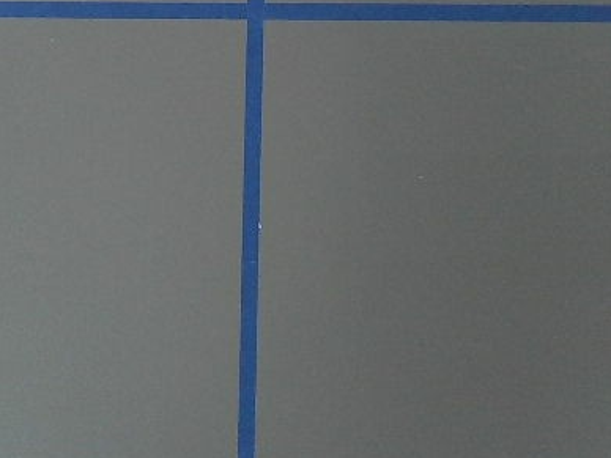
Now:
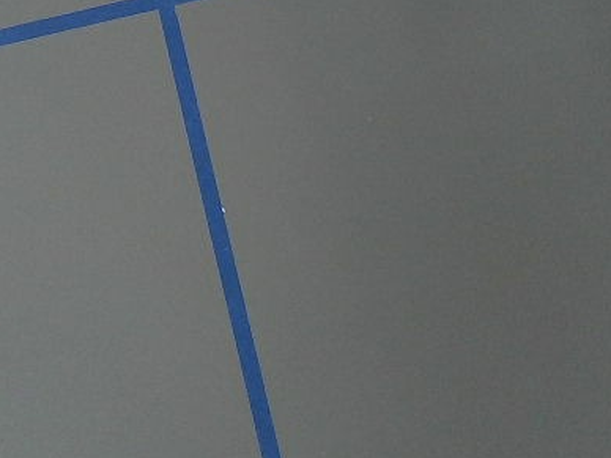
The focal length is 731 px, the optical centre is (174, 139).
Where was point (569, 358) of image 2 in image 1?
[541, 441]
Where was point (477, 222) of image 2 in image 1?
[494, 298]
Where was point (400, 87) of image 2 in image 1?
[459, 153]
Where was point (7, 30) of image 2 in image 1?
[98, 5]
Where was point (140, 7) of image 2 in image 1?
[231, 13]
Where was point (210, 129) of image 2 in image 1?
[266, 148]
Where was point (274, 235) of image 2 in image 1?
[301, 260]
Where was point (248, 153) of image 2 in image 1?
[296, 179]
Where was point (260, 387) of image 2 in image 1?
[251, 391]
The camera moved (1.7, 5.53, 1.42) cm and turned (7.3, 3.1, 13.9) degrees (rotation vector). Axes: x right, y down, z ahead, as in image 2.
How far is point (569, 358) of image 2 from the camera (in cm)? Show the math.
Match in image 1: (541, 441)
Lens distortion: small
With the camera's turn undone = (541, 441) rotated by (-7.3, -3.1, -13.9) degrees = (585, 447)
Shift in y = 447 − 358 = 89 px
Pixels from centre = 447 − 139 = 308 px
Depth = (focal length × move down − pixels from centre × move ahead) / shift = (731 × 5.53 − 308 × 1.42) / 89 = (4042.43 − 437.36) / 89 = 3605.07 / 89 = 40.5 cm
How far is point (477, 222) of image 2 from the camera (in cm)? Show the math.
Match in image 1: (494, 298)
Lens distortion: small
With the camera's turn undone = (494, 298) rotated by (-7.3, -3.1, -13.9) degrees = (497, 314)
Shift in y = 314 − 222 = 92 px
Pixels from centre = 314 − 139 = 175 px
Depth = (focal length × move down − pixels from centre × move ahead) / shift = (731 × 5.53 − 175 × 1.42) / 92 = (4042.43 − 248.5) / 92 = 3793.93 / 92 = 41.2 cm
